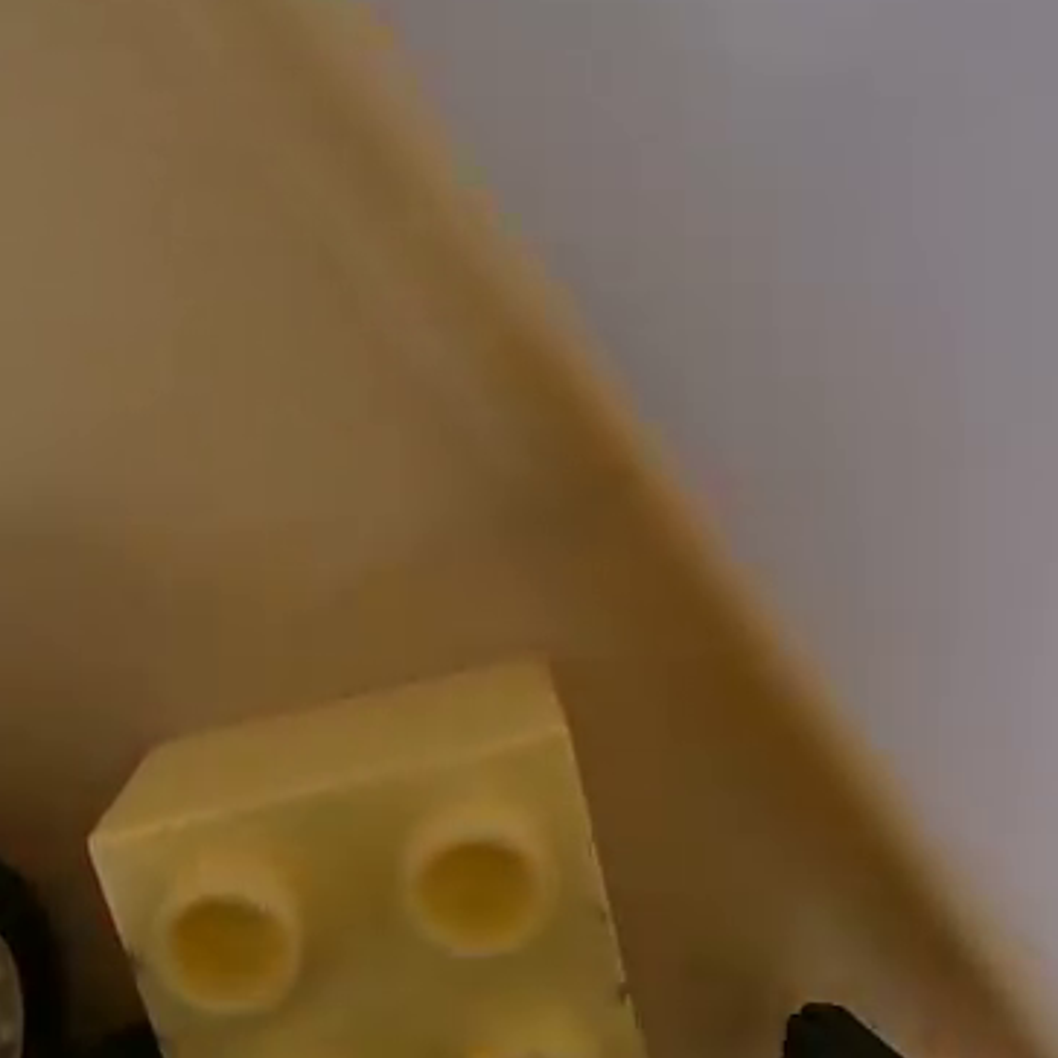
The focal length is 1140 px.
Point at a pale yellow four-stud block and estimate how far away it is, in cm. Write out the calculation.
Position in the image: (389, 966)
Edge pixels: (157, 1035), (614, 926)
Apparent size = sqrt((614 - 157)^2 + (1035 - 926)^2) = 470 px
True size: about 3.1 cm
Depth = focal length * true size / apparent size = 1140 * 3.1 / 470 = 7.5 cm
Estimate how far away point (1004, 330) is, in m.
0.087
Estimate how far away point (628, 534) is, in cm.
8.9
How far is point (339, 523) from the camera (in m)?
0.088
